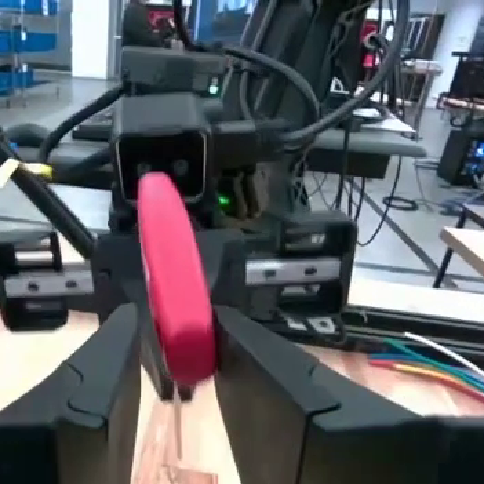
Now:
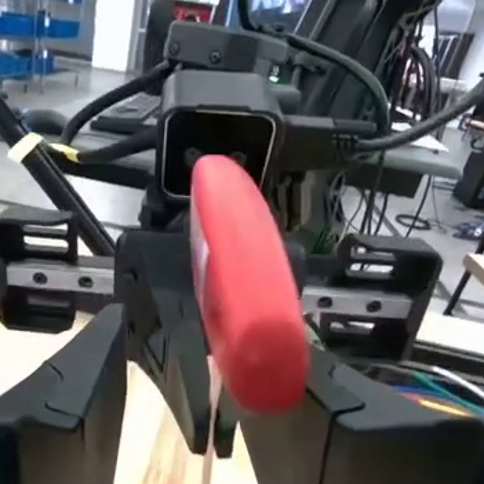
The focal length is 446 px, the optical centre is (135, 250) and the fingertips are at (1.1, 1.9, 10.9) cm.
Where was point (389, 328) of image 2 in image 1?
[331, 289]
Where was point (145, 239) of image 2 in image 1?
[114, 242]
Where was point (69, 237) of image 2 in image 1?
[53, 249]
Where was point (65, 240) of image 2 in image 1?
[50, 251]
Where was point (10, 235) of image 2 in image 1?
[3, 253]
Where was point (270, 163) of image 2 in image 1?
[208, 167]
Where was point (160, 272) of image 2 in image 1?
[129, 267]
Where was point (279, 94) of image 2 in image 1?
[207, 109]
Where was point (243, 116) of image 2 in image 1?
[176, 134]
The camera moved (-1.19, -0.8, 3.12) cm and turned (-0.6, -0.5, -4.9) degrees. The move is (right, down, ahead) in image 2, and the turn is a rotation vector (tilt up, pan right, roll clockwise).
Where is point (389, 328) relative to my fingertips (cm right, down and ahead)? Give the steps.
Match in image 1: (331, 289)
Lens distortion: small
Without the rotation = (331, 289) rotated by (0.6, 0.5, 4.9) degrees = (332, 301)
Shift in x = 332 - 389 = -57 px
Pixels from centre = 332 - 135 = 197 px
Depth = (focal length · move right - pixels from centre · move ahead) / shift = (446 · (-1.19) - 197 · 3.12) / (-57) = (-530.74 - 614.64) / (-57) = -1145.38 / (-57) = 20.1 cm
Right of the camera = (x - centre x) · depth / focal length = (389 - 135) · 20.1 / 446 = 11.4 cm
Down from the camera = (y - centre y) · depth / focal length = (328 - 250) · 20.1 / 446 = 3.5 cm
Offset = (right, down, depth) - fingertips = (11.4, 3.5, 20.1) - (1.1, 1.9, 10.9) = (10.3, 1.6, 9.2) cm
If I closed now, would that point be between the fingertips? no
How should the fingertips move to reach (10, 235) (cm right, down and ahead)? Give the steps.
Match in image 1: (3, 253)
Lens distortion: small
Without the rotation = (3, 253) rotated by (0.6, 0.5, 4.9) degrees = (8, 237)
Shift in x = 8 - 10 = -2 px, too small to triangulate
Depth ≈ 19.1 cm
Right of the camera = (x - centre x) · depth / focal length = (10 - 135) · 19.1 / 446 = -5.4 cm
Down from the camera = (y - centre y) · depth / focal length = (235 - 250) · 19.1 / 446 = -0.6 cm
Offset = (right, down, depth) - fingertips = (-5.4, -0.6, 19.1) - (1.1, 1.9, 10.9) = (-6.5, -2.5, 8.2) cm
If I closed now, would that point be between the fingertips? no
